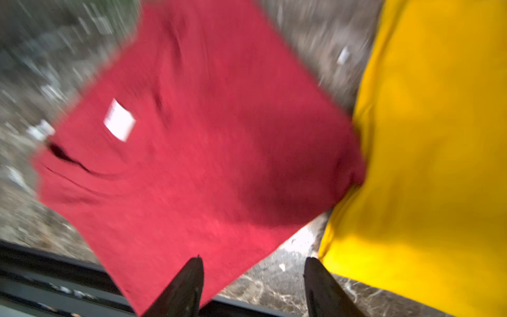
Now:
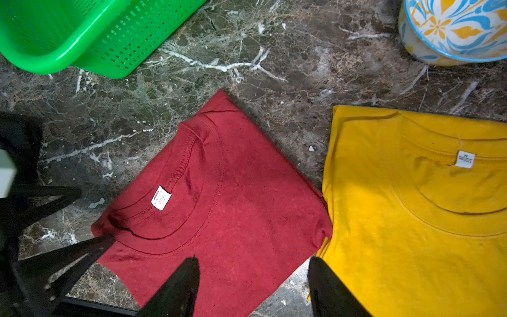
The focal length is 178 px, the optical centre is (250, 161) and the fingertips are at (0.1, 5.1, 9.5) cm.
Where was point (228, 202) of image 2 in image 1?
[214, 129]
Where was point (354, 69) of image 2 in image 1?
out of view
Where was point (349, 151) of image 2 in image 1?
[408, 50]
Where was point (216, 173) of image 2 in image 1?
[197, 86]
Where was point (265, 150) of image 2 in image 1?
[272, 52]
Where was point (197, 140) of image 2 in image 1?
[170, 34]
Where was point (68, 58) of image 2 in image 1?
out of view
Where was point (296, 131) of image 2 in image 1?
[322, 27]
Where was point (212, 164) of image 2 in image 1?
[191, 72]
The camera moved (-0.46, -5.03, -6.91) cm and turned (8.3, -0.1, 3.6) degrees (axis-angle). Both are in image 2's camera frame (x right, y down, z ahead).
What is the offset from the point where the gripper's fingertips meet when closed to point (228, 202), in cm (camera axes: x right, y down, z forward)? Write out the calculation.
In image 1: (214, 129)
Lens distortion: small, but non-square pixels can throw off triangulation
Estimated depth: about 22.6 cm
Right of the camera: about -2.8 cm
Down from the camera: about 4.8 cm
Offset = (right, down, depth) - fingertips = (-2.8, 4.8, 22.6) - (0.1, 5.1, 9.5) = (-2.9, -0.3, 13.1) cm
Between the fingers? no
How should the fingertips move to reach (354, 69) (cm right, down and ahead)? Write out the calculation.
In image 1: out of view, so can't triangulate
Estimated depth: about 22.3 cm
Right of the camera: about 13.0 cm
Down from the camera: about -10.8 cm
Offset = (right, down, depth) - fingertips = (13.0, -10.8, 22.3) - (0.1, 5.1, 9.5) = (12.9, -15.9, 12.8) cm
Between the fingers? no
